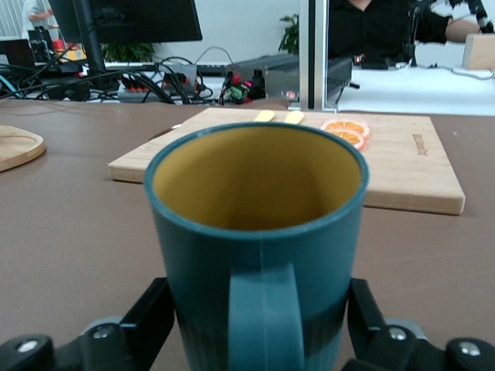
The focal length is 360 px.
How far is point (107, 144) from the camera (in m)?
0.457
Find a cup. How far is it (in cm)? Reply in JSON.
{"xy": [256, 203], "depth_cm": 18.6}
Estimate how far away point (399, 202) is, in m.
0.288
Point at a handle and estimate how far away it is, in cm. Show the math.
Location: (266, 336)
Opposite edges: (228, 326), (300, 323)
Apparent size = √((300 - 228)² + (326 - 323)²) = 72 px
Physical size ≈ 1.9 cm
Depth = focal length · physical size / apparent size = 360 · 1.9 / 72 = 9.5 cm
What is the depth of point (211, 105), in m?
0.657
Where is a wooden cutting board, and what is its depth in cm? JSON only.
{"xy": [414, 178], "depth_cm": 30.5}
